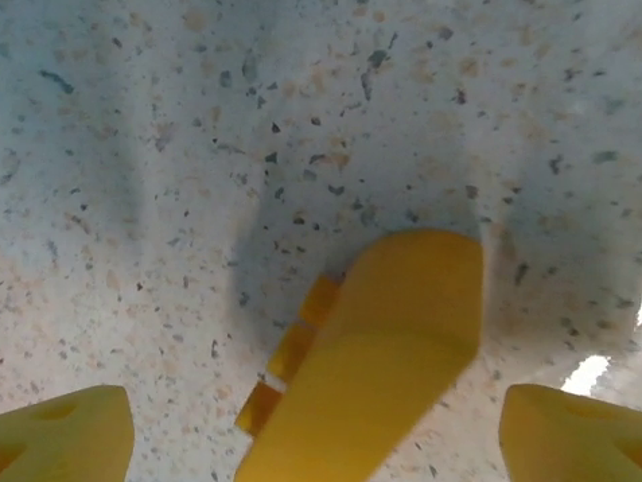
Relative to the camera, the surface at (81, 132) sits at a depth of 10.9 centimetres.
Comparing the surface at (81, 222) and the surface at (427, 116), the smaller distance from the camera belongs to the surface at (427, 116).
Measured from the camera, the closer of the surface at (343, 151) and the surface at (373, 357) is the surface at (373, 357).
